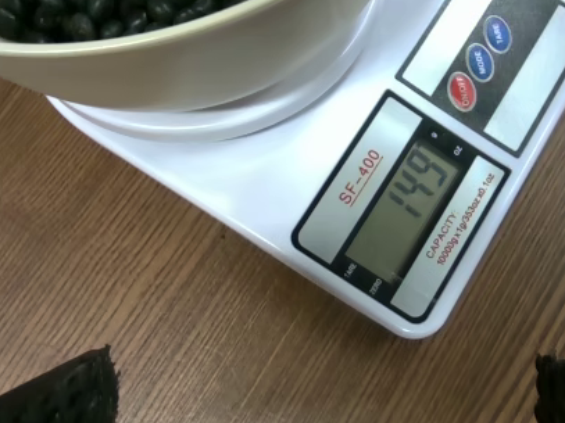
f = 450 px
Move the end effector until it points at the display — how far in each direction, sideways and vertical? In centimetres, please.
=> 2.9 to the right / 1.0 up
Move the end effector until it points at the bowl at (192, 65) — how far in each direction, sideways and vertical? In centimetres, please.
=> 3.0 to the left / 5.9 up
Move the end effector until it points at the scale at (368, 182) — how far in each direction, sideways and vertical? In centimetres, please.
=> 1.2 to the right / 1.3 up
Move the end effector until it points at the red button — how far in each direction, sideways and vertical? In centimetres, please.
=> 4.8 to the right / 4.2 up
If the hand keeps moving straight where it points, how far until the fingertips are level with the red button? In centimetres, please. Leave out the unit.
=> 10.5
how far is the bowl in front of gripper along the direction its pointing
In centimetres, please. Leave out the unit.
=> 2.9
